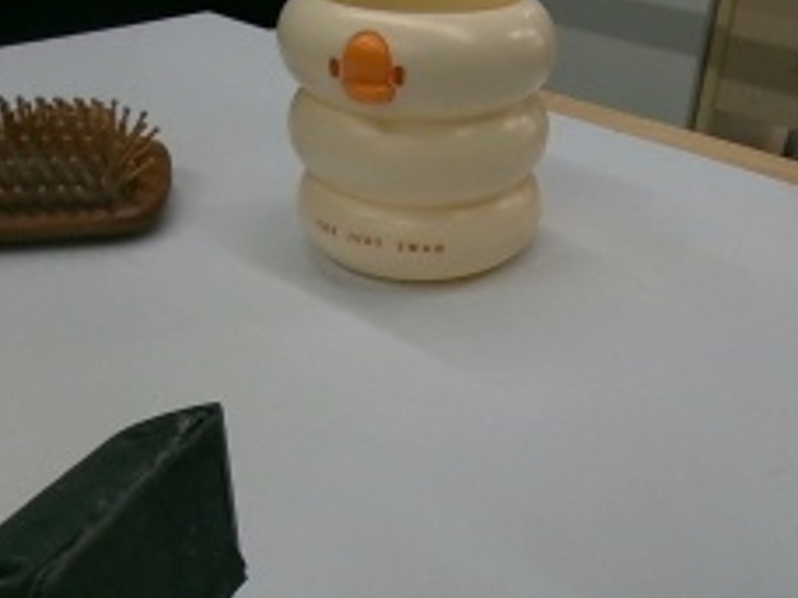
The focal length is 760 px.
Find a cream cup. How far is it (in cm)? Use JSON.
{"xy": [418, 47], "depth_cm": 24.6}
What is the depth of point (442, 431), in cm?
23.7
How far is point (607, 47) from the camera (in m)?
1.507
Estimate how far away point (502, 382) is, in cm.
25.8
